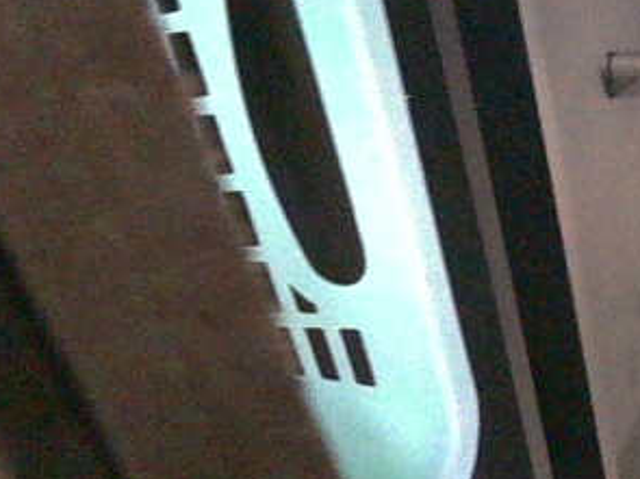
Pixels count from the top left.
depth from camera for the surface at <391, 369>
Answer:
30.6 cm
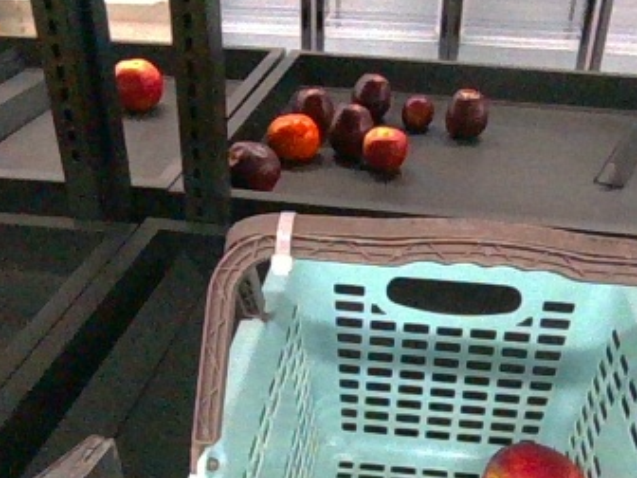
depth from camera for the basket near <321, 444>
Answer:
64.7 cm
